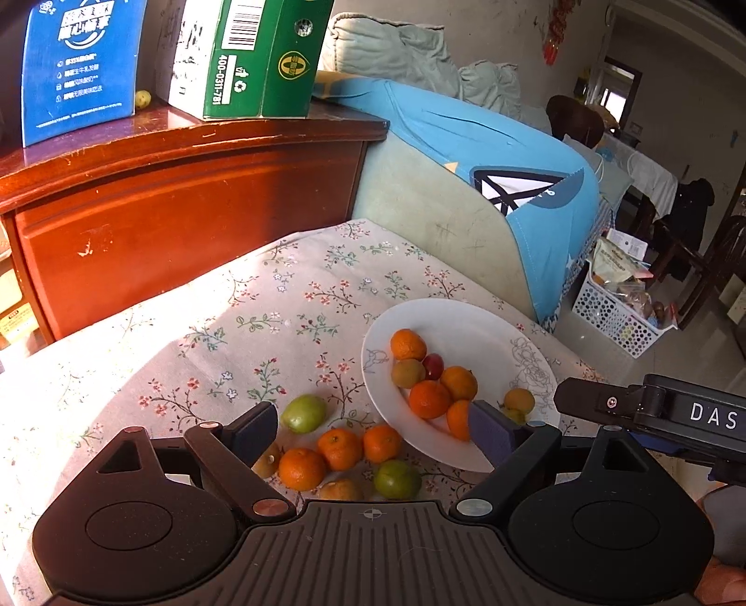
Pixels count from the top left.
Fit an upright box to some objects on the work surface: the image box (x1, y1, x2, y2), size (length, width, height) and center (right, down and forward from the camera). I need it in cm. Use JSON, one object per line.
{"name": "green fruit", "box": [280, 394, 327, 434], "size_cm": [3.0, 2.4, 2.3], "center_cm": [-5.1, 8.4, 24.3]}
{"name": "green fruit", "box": [391, 359, 426, 389], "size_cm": [2.5, 1.9, 2.9], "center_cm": [2.7, 6.5, 28.9]}

